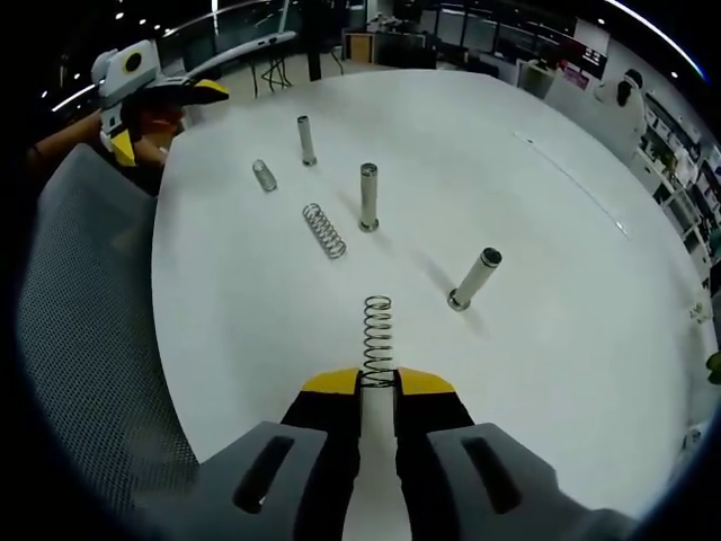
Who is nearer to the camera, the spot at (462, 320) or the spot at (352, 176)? the spot at (462, 320)
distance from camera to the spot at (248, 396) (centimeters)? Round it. 12 centimeters
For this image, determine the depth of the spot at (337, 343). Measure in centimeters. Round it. 15 centimeters
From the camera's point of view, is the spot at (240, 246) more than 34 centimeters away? no
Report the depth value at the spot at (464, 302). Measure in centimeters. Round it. 15 centimeters
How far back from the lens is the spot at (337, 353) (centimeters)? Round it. 14 centimeters
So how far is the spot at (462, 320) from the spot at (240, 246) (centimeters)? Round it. 19 centimeters
